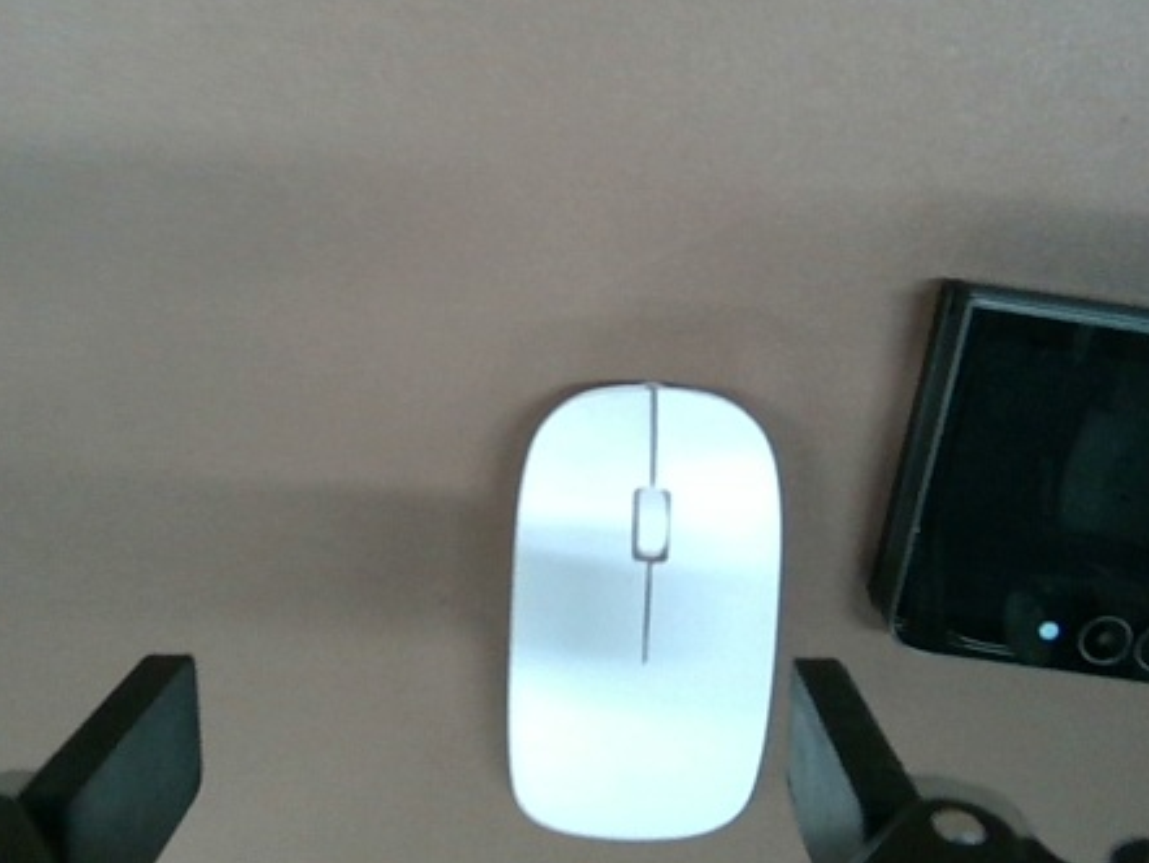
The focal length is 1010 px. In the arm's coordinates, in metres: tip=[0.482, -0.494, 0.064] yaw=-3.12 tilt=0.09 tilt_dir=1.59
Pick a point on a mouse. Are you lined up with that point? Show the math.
Mouse: pixel (643, 609)
Where the gripper would land: (507, 592)
Offset right in the image ≈ 0.028 m
Offset up in the image ≈ -0.003 m
Image right, in the arm's axes = (cos(yaw), sin(yaw)) = (cos(-3.12), sin(-3.12)) = (-1.000, -0.022)
Image up, in the arm's axes = (-sin(yaw), cos(yaw)) = (0.022, -1.000)
Move = offset right × image right + offset up × image up = 0.028 × (-1.000, -0.022) + (-0.003) × (0.022, -1.000) = (-0.028, 0.002) m
Target = tip + move = (0.482, -0.494) + (-0.028, 0.002) = (0.454, -0.492) m
Distance to move = √((-0.028)² + 0.002²) = 0.028 m
Lined up (within 0.02 m)? 0.028 ≥ 0.02, so no
